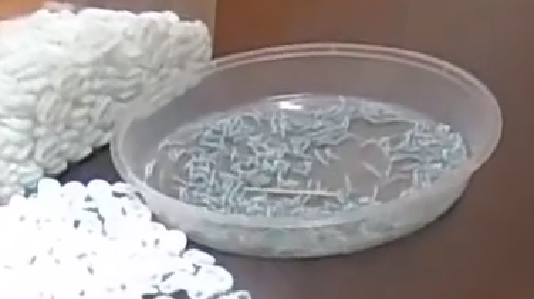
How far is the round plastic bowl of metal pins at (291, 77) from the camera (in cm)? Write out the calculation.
Endpoints: (111, 162), (502, 130)
Physical span: about 25.4 cm
Span in pixels = sqrt((502 - 111)^2 + (162 - 130)^2) = 392 px
Focal length: about 840 px
Depth = focal length * physical span / span in pixels = 840 * 25.4 / 392 = 54.4 cm
